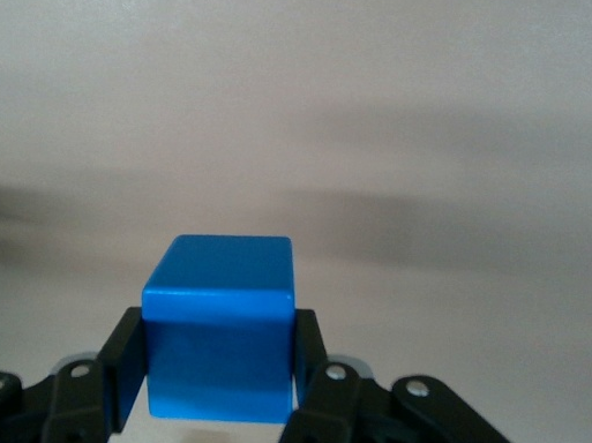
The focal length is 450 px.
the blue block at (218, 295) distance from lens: 14.3 cm.
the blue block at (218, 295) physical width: 4.8 cm.
